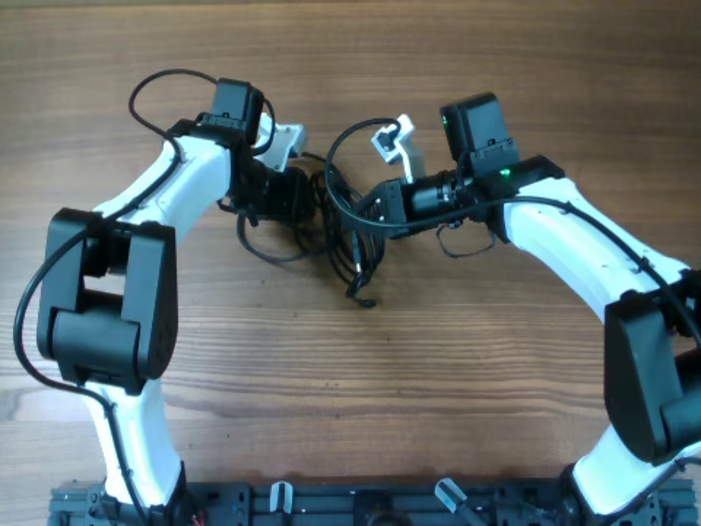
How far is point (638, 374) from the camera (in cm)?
45.0
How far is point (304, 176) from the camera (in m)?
0.840
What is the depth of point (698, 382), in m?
0.467
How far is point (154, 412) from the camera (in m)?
0.611
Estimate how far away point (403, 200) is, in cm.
72.2
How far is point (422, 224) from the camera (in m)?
0.753
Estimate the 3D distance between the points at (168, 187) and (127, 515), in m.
0.345
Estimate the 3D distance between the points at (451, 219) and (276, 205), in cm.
22.8
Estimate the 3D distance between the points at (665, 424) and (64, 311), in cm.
44.5
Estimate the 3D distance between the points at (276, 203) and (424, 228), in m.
0.195
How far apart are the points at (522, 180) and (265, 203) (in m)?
0.334
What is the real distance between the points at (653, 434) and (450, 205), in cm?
33.8
